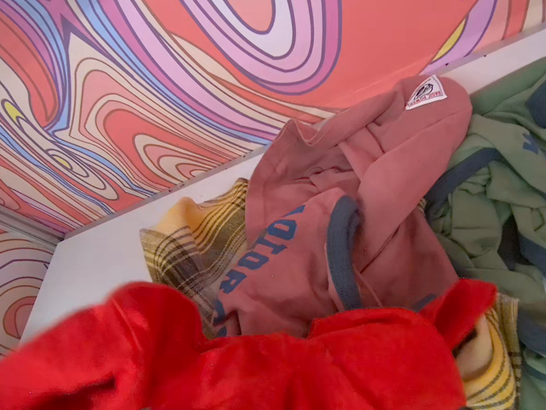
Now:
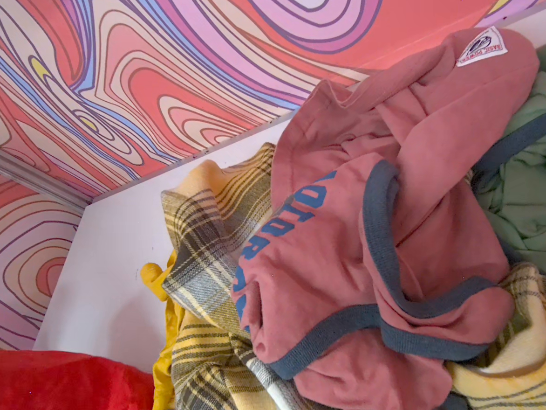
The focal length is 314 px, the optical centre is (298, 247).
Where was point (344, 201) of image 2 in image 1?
[312, 233]
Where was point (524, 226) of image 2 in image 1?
[471, 247]
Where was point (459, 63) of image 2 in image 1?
[408, 106]
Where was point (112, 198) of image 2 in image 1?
[86, 233]
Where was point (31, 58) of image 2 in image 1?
[4, 101]
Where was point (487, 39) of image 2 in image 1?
[430, 86]
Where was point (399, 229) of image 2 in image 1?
[363, 256]
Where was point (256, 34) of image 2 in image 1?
[228, 79]
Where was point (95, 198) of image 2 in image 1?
[67, 233]
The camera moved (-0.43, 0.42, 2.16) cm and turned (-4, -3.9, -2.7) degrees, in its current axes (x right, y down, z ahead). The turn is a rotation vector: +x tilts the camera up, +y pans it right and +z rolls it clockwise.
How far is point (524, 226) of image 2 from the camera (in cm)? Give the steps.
Same point in image 1: (471, 247)
Lens distortion: small
Without the rotation = (471, 247) rotated by (4, 3.9, 2.7) degrees = (501, 234)
Parallax in x = 501 - 524 = -23 px
Pixels from centre = 501 - 298 = 203 px
Depth = (focal length * move right - pixels from centre * move ahead) / parallax = (314 * (-0.43) - 203 * 2.16) / (-23) = (-135.02 - 438.48) / (-23) = -573.5 / (-23) = 24.9 cm
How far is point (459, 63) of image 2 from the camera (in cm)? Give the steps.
Same point in image 1: (408, 106)
Lens distortion: small, but non-square pixels can throw off triangulation
Estimated depth: about 28.6 cm
